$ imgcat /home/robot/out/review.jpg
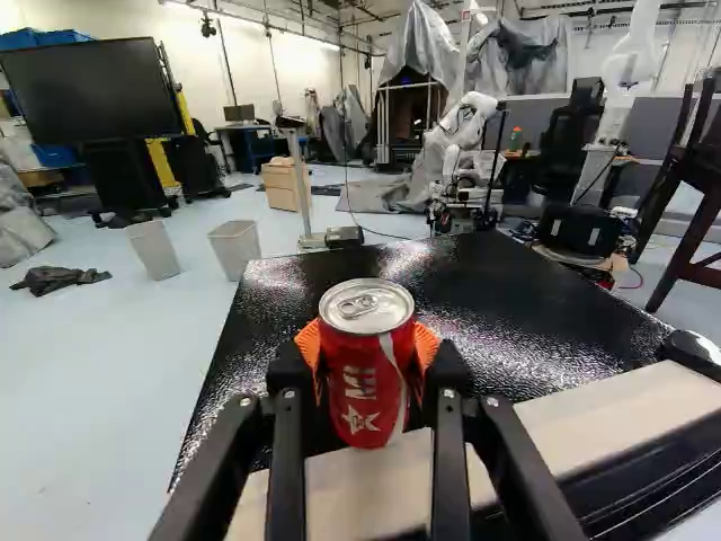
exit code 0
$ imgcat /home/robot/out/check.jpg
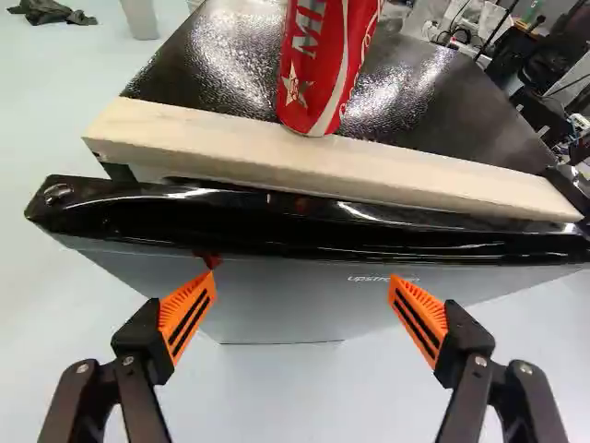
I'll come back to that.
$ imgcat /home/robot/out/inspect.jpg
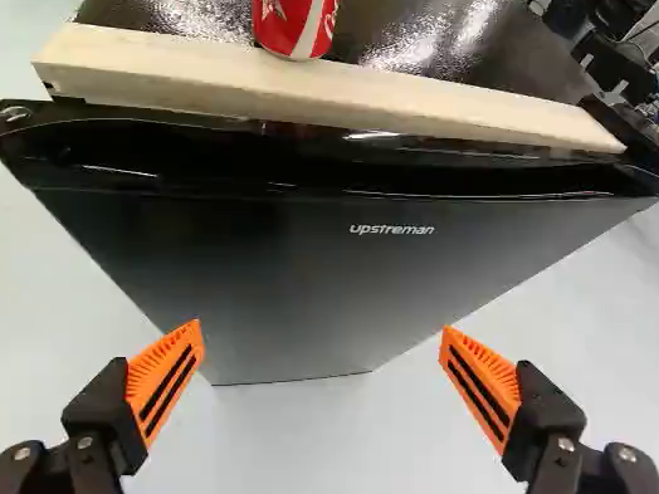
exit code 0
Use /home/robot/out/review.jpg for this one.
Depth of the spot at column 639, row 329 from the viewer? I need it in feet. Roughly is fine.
1 foot
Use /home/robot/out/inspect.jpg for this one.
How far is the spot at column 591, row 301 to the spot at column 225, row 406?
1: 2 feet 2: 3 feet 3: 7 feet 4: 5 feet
4: 5 feet
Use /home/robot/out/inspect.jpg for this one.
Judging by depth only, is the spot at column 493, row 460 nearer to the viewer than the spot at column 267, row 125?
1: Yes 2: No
2: No
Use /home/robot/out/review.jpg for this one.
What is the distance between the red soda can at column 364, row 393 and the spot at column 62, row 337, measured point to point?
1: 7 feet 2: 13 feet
1: 7 feet
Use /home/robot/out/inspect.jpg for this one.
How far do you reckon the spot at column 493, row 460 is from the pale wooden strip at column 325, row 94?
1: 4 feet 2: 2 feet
1: 4 feet
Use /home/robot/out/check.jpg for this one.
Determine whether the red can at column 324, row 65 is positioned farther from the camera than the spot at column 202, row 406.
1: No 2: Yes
1: No
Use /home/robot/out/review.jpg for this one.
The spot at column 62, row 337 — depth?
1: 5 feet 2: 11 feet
1: 5 feet
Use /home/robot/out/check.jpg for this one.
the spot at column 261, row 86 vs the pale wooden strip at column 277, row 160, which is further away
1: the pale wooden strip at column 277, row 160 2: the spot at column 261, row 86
2: the spot at column 261, row 86
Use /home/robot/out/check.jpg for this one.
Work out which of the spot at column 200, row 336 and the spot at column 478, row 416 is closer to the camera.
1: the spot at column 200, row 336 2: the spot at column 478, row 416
2: the spot at column 478, row 416
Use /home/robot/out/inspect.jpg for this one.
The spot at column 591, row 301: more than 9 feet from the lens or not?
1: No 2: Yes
1: No
